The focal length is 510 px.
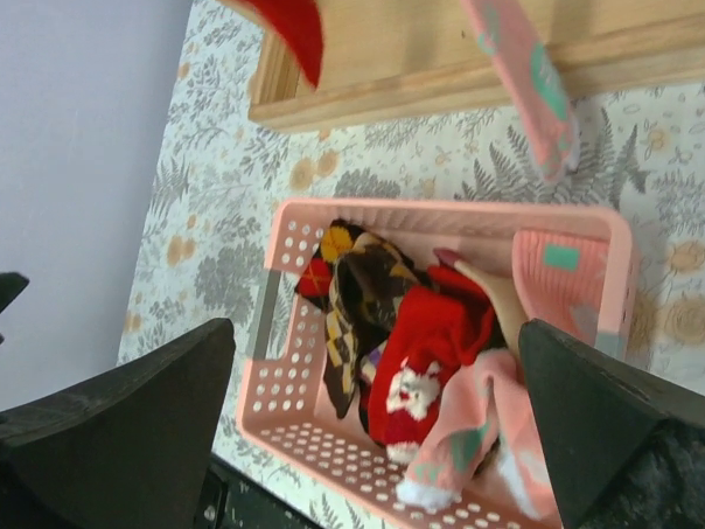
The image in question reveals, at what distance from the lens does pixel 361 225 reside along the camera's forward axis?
0.47 metres

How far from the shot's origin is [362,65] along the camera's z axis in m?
0.52

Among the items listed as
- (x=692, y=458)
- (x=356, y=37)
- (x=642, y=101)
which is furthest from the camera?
(x=356, y=37)

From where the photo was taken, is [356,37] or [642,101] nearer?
[642,101]

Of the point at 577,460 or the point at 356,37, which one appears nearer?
the point at 577,460

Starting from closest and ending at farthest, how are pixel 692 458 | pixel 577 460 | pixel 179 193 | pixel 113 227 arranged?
pixel 692 458 < pixel 577 460 < pixel 179 193 < pixel 113 227

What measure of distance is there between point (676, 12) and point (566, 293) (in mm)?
202

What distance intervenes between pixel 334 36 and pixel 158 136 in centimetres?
45.2

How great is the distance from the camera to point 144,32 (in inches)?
33.43

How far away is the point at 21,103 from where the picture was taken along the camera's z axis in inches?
29.23

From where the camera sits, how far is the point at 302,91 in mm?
585

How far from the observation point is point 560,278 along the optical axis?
314mm

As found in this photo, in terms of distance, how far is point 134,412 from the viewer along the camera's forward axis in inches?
3.59

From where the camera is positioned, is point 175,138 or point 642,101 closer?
point 642,101

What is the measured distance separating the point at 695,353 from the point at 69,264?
834mm

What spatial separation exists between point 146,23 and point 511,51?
0.77 m

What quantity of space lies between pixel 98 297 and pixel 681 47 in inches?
33.43

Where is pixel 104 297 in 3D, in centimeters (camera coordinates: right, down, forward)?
(-40.9, 5.4, 85.5)

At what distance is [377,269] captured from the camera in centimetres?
37.6

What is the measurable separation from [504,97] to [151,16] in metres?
0.71

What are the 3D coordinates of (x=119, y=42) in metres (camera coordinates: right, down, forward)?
(-0.373, -0.356, 0.824)

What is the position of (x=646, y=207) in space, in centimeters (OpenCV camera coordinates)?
(19.3, -3.8, 31.9)

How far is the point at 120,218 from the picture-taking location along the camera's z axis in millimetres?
858
